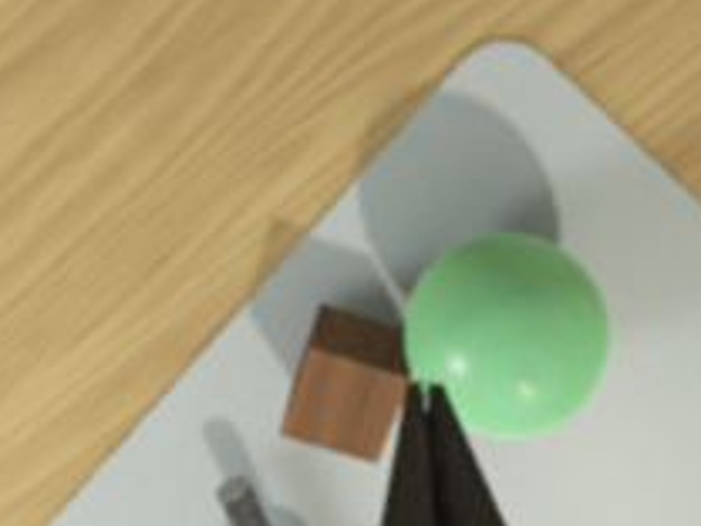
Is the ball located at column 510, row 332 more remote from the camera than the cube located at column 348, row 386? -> No.
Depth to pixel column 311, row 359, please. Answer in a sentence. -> It's roughly 0.223 m from the lens.
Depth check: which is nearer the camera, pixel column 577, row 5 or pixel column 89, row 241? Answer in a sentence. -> Pixel column 577, row 5 sits closer.
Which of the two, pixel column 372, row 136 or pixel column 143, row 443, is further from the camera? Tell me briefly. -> pixel column 143, row 443
